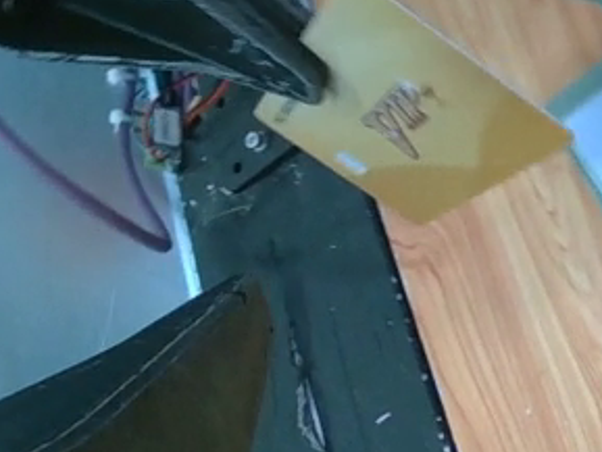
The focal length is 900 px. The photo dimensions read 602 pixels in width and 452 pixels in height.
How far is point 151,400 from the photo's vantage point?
0.337 ft

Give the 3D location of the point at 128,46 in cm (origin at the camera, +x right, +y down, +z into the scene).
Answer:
(-3.8, -4.1, 21.4)

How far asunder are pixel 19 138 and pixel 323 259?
30.5cm

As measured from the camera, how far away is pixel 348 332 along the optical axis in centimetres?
41.5

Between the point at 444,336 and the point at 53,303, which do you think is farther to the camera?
the point at 53,303

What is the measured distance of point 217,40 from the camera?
0.199 metres

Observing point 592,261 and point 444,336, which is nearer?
point 592,261

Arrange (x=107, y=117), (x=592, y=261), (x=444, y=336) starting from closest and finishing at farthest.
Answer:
1. (x=592, y=261)
2. (x=444, y=336)
3. (x=107, y=117)

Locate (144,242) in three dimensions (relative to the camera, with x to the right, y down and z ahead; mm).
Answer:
(-82, 9, 515)

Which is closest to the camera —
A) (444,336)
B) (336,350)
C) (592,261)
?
(592,261)

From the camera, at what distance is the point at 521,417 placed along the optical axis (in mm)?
347

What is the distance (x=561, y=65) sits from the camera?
35.0 cm

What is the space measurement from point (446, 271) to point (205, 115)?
0.597 feet

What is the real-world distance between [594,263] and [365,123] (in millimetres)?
168

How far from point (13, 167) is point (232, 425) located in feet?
1.815

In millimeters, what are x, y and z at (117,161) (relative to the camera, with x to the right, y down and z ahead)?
(-105, -39, 561)

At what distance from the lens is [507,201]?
1.191 ft

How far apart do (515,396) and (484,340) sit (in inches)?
1.05

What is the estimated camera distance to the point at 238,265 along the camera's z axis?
470 millimetres

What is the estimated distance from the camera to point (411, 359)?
1.274ft

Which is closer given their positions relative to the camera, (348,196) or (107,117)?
(348,196)

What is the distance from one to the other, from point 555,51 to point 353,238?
129 mm

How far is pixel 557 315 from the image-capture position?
34.0 centimetres
